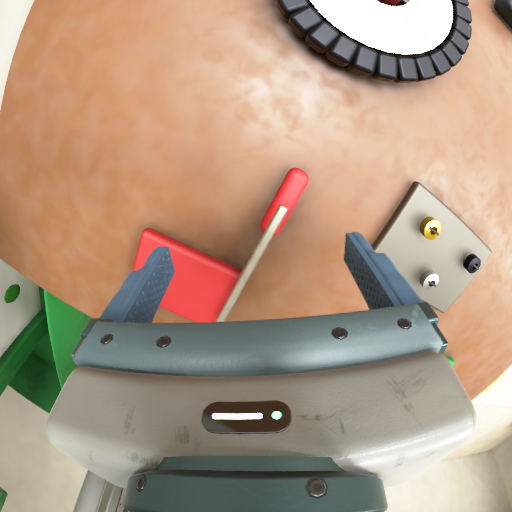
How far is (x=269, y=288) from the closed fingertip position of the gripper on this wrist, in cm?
16.8

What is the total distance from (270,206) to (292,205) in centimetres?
2.2

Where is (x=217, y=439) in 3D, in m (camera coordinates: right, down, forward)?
(-0.008, 0.037, 0.044)

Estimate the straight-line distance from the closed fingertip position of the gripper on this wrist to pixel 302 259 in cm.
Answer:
15.0

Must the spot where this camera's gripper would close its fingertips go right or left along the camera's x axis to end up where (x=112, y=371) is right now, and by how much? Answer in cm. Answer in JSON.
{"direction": "left", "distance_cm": 4.1}

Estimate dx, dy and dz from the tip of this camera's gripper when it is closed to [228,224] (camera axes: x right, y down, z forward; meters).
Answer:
(-0.031, -0.033, 0.124)

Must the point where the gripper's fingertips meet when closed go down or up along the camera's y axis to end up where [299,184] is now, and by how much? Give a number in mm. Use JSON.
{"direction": "up", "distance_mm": 66}

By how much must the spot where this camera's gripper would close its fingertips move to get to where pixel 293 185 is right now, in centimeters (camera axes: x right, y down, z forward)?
(3.5, -6.5, 7.8)

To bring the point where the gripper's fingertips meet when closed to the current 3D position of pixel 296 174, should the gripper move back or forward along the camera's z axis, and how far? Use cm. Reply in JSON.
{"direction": "forward", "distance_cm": 7.4}

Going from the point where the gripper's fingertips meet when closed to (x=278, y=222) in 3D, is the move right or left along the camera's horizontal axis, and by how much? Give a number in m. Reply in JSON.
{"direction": "right", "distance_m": 0.021}

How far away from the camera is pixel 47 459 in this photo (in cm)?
136.1

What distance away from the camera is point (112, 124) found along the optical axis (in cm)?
23.6

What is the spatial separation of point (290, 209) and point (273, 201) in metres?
0.019

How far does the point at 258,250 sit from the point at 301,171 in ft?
0.297

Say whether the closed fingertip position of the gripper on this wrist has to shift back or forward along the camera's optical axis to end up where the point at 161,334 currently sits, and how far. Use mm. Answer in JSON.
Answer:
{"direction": "back", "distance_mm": 90}

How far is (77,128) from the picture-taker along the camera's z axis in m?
0.236

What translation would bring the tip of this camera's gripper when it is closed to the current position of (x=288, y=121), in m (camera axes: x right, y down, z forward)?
(0.031, -0.129, 0.069)

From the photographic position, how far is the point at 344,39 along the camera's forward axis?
163mm

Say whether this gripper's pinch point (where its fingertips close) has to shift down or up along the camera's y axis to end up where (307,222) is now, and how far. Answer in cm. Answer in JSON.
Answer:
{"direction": "up", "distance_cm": 3.4}

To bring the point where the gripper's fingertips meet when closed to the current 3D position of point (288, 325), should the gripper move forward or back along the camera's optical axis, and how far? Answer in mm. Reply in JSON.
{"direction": "back", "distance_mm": 90}
